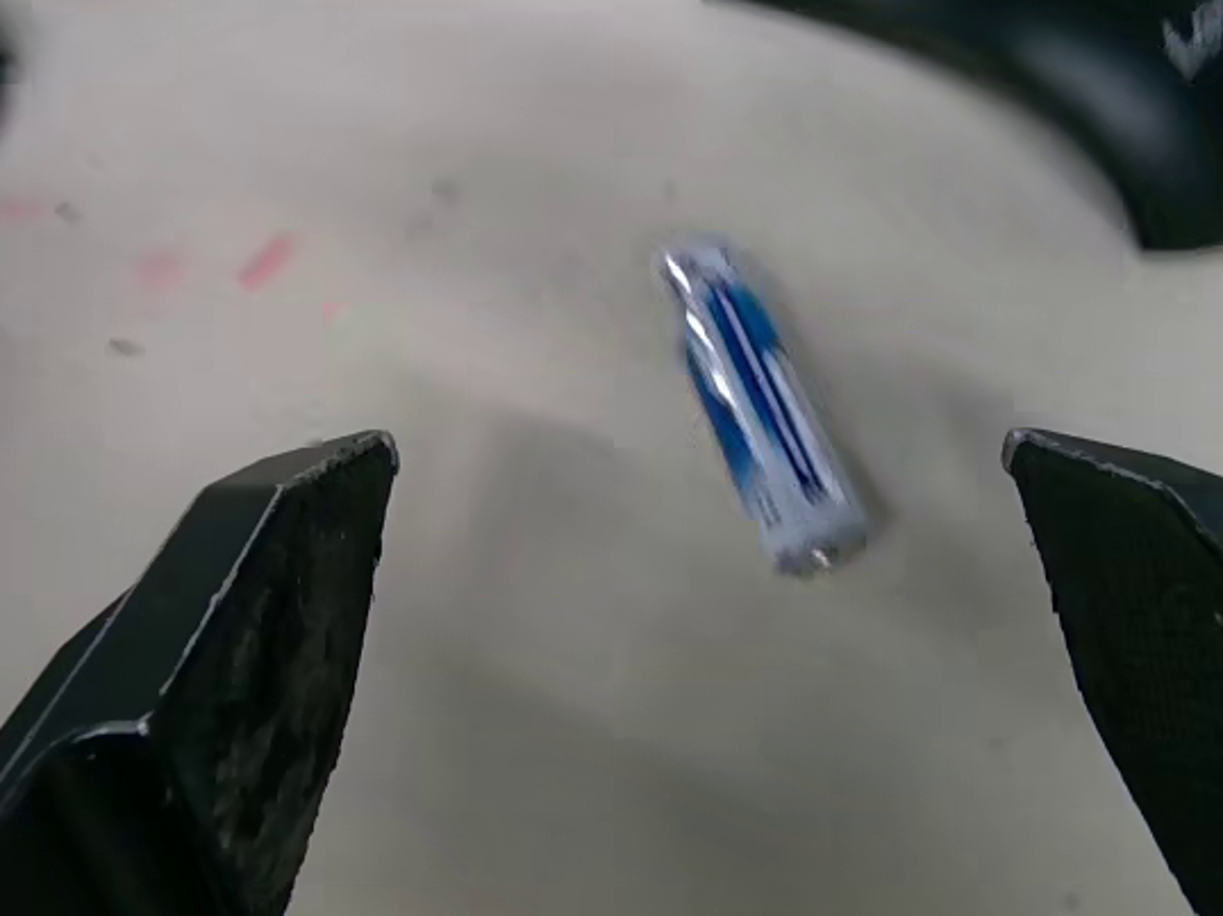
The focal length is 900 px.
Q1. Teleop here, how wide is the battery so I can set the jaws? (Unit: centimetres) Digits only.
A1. 1.4

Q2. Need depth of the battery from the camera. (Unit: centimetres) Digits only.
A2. 12.5

